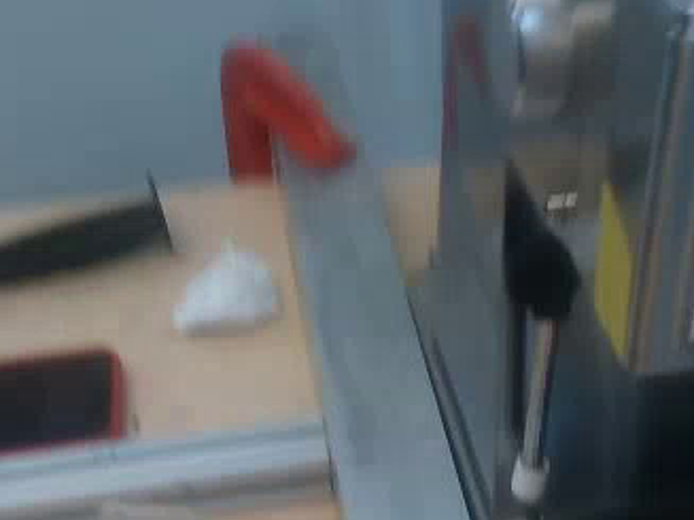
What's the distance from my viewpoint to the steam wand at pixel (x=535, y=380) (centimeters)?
46.1 cm.
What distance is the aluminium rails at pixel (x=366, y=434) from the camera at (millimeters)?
558 mm.
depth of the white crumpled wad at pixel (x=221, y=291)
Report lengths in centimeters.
68.9 cm.
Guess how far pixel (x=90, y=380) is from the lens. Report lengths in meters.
0.643 m.
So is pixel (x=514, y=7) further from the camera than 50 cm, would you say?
No.
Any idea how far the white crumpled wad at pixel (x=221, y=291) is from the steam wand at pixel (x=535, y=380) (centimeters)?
26.7 cm.
